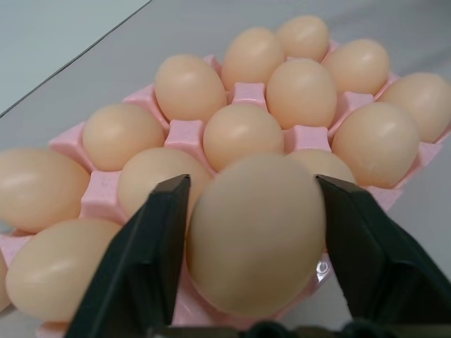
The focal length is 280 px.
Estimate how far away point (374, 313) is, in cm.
6.7
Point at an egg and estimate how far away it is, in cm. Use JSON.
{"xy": [257, 230], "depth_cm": 7.8}
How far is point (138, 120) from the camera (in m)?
0.132
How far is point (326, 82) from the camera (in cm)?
14.7
